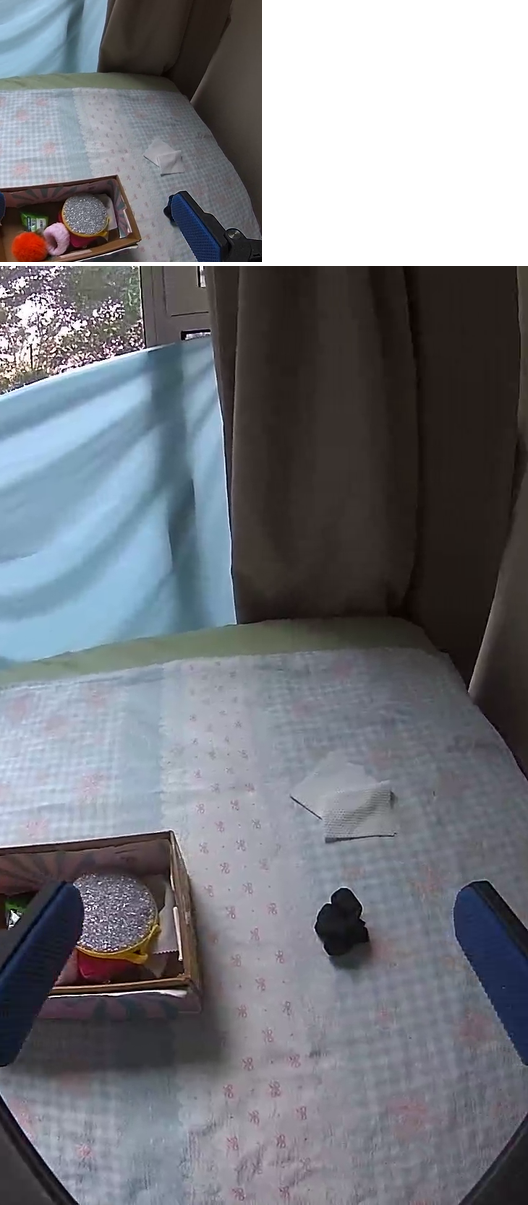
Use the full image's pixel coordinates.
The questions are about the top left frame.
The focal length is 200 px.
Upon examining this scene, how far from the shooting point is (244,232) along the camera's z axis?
1.793 ft

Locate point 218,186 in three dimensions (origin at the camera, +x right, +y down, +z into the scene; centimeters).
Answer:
(32.3, 19.1, 64.6)

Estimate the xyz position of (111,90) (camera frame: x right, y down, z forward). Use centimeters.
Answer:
(-7.6, -16.3, 79.7)

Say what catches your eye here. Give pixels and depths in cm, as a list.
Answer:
- filled box [127, 211]: 41.6 cm

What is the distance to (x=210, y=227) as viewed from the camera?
0.265 ft

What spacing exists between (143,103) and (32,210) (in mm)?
575

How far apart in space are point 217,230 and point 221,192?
2.118 feet

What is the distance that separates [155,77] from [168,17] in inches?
12.90

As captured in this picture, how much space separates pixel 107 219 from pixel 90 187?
0.089 meters

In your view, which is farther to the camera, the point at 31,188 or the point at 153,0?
the point at 153,0

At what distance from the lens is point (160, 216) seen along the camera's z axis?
523mm

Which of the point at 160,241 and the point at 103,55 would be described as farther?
the point at 103,55

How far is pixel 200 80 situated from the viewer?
1046 mm

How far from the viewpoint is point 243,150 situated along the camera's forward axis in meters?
0.839

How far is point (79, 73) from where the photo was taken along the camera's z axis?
0.837 metres

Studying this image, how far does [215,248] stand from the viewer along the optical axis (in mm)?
69

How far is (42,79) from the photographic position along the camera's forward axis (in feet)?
2.447
